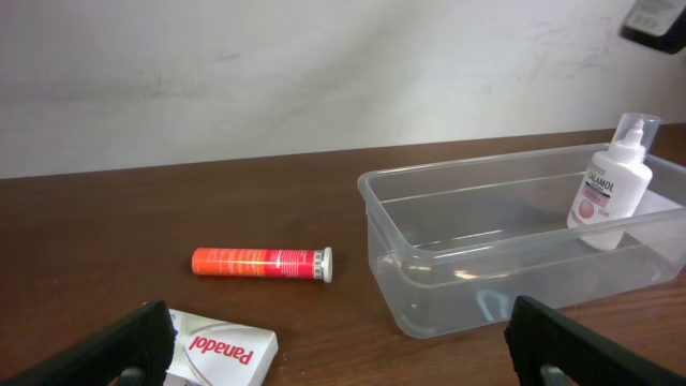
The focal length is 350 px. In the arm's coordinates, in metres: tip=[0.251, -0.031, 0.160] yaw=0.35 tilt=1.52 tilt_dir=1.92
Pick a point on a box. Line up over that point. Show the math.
Box: pixel (485, 252)
Where the gripper would land: below the image
Gap right in the image: about 0.101 m
Gap up in the image: about 0.129 m
Image right, in the arm's axes = (cos(yaw), sin(yaw)) = (cos(0.35), sin(0.35)) = (0.939, 0.343)
Image up, in the arm's axes = (-sin(yaw), cos(yaw)) = (-0.343, 0.939)
Move = gap right * image right + gap up * image up = 0.101 * (0.939, 0.343) + 0.129 * (-0.343, 0.939) = (0.051, 0.156) m
New position = tip + move = (0.251, -0.031) + (0.051, 0.156) = (0.302, 0.125) m
Distance to move = sqrt(0.051^2 + 0.156^2) = 0.164 m
Lined up before the move (within 0.02 m)? 0.164 >= 0.02, so no
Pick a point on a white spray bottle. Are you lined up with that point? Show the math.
White spray bottle: pixel (617, 176)
Where the gripper would land: below the image
Gap right in the image: about 0.281 m
Gap up in the image: about 0.252 m
Image right, in the arm's axes = (cos(yaw), sin(yaw)) = (cos(0.35), sin(0.35)) = (0.939, 0.343)
Image up, in the arm's axes = (-sin(yaw), cos(yaw)) = (-0.343, 0.939)
Move = gap right * image right + gap up * image up = 0.281 * (0.939, 0.343) + 0.252 * (-0.343, 0.939) = (0.177, 0.333) m
New position = tip + move = (0.251, -0.031) + (0.177, 0.333) = (0.428, 0.302) m
Distance to move = sqrt(0.177^2 + 0.333^2) = 0.377 m
Lined up (within 0.02 m)? 0.377 >= 0.02, so no
